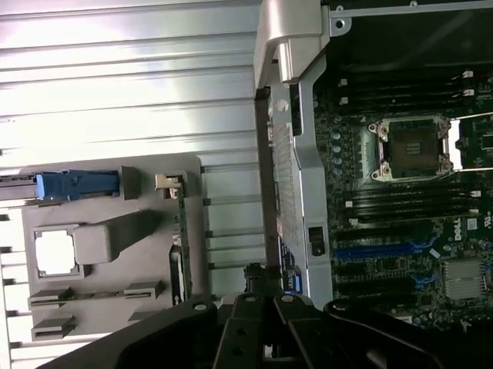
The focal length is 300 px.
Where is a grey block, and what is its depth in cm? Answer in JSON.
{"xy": [51, 328], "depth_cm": 34.2}
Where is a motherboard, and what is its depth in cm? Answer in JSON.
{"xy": [404, 137], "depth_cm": 35.1}
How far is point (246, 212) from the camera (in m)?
0.37
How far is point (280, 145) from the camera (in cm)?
27.9
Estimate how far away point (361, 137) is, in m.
0.35
